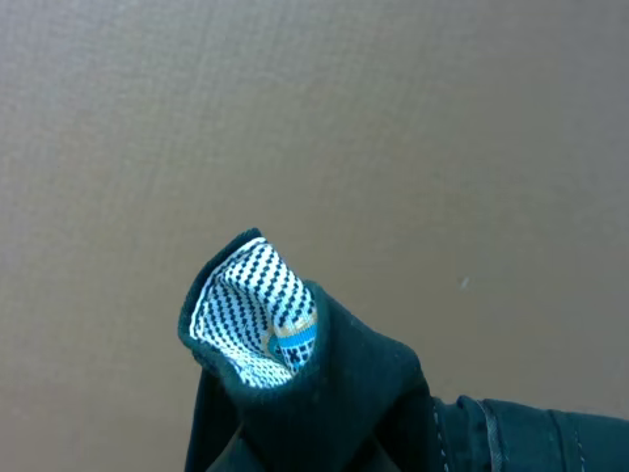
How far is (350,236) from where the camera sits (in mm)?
251

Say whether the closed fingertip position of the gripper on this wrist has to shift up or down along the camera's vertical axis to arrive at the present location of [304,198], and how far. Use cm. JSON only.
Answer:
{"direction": "up", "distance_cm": 5.6}

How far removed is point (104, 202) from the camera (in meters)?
0.254

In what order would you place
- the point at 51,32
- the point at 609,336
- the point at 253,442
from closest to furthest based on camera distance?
the point at 253,442 → the point at 51,32 → the point at 609,336

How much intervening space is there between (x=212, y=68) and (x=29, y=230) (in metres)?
0.149

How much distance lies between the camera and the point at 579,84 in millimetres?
237

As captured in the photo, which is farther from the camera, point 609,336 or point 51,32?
point 609,336

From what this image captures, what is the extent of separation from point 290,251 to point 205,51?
0.408ft

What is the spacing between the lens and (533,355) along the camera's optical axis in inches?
10.44

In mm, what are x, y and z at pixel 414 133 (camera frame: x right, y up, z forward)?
(57, 59, 243)

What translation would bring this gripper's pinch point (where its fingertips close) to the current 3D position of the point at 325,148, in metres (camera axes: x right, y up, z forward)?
(0.008, 0.084, 0.151)

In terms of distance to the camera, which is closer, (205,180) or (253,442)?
(253,442)

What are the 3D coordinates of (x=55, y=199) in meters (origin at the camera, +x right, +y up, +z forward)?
(-0.156, 0.022, 0.254)

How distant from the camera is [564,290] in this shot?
25.6 centimetres

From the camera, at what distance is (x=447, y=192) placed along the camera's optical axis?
24.6 cm

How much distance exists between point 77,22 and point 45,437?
26.1 centimetres

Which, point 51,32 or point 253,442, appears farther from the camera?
point 51,32

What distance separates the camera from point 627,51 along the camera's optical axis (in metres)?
0.235

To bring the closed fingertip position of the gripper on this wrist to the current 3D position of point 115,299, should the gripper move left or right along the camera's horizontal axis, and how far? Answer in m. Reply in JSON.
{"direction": "left", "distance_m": 0.120}

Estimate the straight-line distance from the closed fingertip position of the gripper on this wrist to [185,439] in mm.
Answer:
221

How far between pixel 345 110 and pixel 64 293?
20.3 centimetres

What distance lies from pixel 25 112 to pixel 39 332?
135mm

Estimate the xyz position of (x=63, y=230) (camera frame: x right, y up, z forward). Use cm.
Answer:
(-15.3, 0.4, 25.6)

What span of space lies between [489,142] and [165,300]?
0.696 ft

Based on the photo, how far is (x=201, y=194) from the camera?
25.3 centimetres

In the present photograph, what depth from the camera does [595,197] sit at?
9.69 inches

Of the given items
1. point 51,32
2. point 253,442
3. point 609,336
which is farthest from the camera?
point 609,336
